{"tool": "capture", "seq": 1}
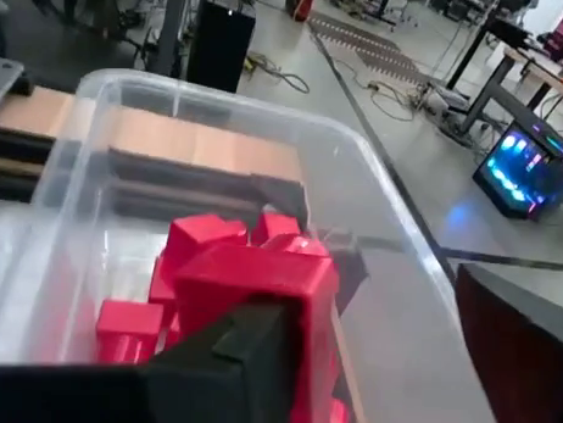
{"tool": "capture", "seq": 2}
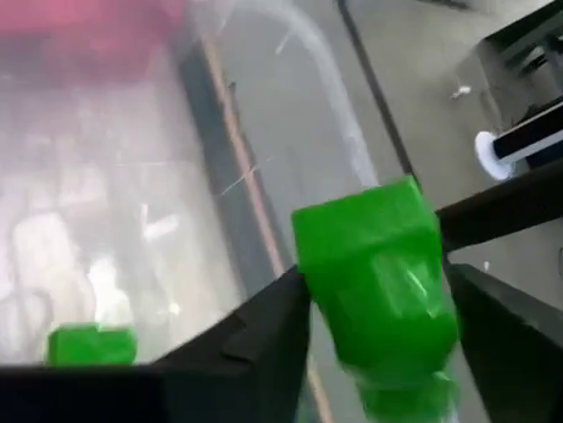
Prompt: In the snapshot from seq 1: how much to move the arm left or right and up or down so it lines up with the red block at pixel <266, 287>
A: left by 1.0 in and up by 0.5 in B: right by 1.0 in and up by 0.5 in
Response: A

